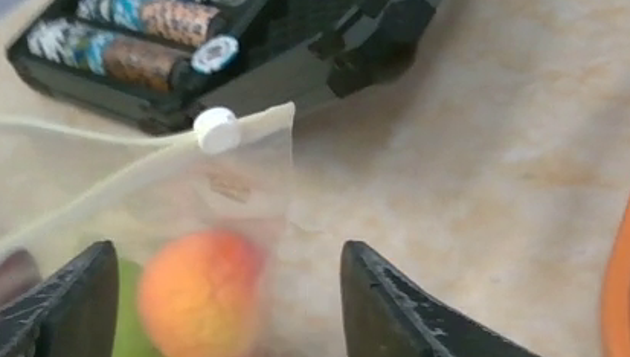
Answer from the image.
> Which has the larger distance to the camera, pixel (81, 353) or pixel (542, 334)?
Pixel (542, 334).
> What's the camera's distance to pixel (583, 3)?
560 millimeters.
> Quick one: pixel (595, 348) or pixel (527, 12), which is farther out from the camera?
Pixel (527, 12).
